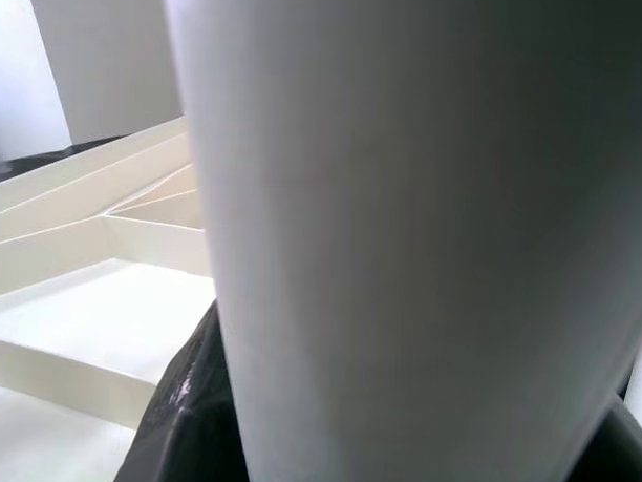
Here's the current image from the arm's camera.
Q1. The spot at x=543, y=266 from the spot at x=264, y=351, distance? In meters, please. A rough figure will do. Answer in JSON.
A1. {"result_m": 0.03}

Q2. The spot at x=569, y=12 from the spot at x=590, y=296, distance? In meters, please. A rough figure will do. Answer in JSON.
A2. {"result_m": 0.03}

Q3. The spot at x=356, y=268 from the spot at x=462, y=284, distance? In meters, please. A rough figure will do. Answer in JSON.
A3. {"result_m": 0.01}

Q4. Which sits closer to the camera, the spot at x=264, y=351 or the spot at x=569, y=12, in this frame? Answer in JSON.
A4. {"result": "spot at x=569, y=12"}

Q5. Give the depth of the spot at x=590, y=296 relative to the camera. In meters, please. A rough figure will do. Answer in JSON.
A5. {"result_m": 0.05}

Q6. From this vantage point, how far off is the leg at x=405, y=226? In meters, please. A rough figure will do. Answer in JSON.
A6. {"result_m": 0.04}

